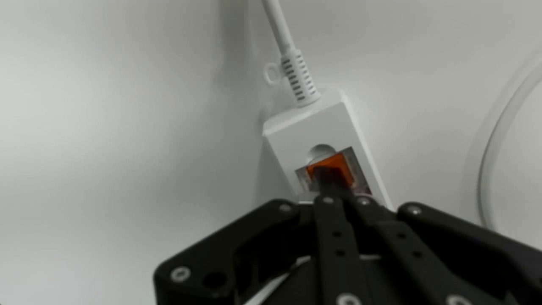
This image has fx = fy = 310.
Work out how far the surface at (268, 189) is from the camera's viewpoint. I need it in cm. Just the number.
21.4
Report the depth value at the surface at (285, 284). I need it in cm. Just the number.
8.6
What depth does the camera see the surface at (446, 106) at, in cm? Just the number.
19.1
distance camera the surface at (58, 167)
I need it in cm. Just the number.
21.5
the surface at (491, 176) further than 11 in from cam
no
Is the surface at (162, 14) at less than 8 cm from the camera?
no
